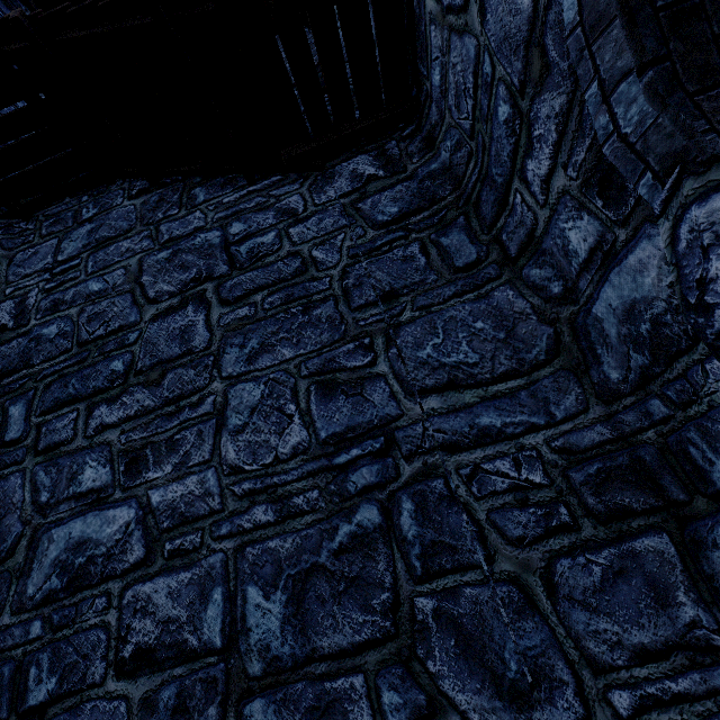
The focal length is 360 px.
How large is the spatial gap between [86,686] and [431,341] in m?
3.47

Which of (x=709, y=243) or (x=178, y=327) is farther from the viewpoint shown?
(x=178, y=327)

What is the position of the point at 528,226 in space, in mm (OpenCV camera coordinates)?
(1271, -1008, 2721)

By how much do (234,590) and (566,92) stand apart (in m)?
3.63

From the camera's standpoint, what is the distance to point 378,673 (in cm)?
215

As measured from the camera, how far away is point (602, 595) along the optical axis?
6.80ft

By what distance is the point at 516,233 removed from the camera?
112 inches

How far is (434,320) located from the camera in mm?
3053

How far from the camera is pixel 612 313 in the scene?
2.14 metres

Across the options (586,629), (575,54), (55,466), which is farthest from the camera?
(55,466)

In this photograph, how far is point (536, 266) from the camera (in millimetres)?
2727

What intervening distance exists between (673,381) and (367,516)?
6.47 ft

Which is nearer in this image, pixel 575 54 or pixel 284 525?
pixel 575 54

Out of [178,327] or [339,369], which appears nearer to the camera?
[339,369]

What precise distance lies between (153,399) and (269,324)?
4.18 ft

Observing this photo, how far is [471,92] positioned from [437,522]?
10.6 ft

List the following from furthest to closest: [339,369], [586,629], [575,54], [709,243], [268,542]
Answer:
[339,369] > [268,542] > [586,629] > [575,54] > [709,243]

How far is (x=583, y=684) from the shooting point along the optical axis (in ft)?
6.36

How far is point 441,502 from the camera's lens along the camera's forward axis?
2.46 meters

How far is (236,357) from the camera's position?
334 centimetres

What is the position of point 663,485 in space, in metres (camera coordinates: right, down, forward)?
(1.77, 0.73, 2.10)

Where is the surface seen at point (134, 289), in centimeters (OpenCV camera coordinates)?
(-253, -79, 403)

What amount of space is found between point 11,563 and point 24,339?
2409 mm
